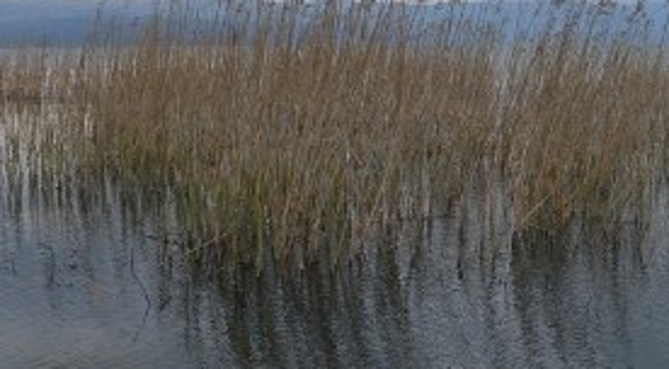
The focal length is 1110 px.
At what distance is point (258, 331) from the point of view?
615 centimetres

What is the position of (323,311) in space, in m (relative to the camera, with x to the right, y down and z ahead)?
(-0.07, 0.75, 6.52)

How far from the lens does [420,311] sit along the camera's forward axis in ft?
21.4

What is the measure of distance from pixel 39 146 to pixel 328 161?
16.6 ft

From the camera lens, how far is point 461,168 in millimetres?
7571

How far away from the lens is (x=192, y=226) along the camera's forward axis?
721cm

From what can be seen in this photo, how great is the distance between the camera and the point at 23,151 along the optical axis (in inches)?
455

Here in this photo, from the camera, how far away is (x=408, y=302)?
6.72m

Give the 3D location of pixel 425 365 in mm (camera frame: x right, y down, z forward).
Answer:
(452, 911, 5633)

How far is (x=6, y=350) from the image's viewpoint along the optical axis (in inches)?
222

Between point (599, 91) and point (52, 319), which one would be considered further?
point (599, 91)

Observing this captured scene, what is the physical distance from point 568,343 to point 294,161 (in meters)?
1.86

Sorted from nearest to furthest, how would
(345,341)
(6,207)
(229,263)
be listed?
(345,341), (229,263), (6,207)

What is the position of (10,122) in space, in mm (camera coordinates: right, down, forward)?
(-3673, -718, 12323)

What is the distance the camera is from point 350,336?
609 cm

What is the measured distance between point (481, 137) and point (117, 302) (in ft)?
8.59

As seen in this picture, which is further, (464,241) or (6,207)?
(6,207)

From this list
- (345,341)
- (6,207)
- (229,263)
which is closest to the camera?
(345,341)

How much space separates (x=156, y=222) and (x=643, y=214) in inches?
144

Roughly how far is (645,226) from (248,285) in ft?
10.5

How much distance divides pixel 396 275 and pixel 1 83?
10734 mm

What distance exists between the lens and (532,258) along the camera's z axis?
7665 mm
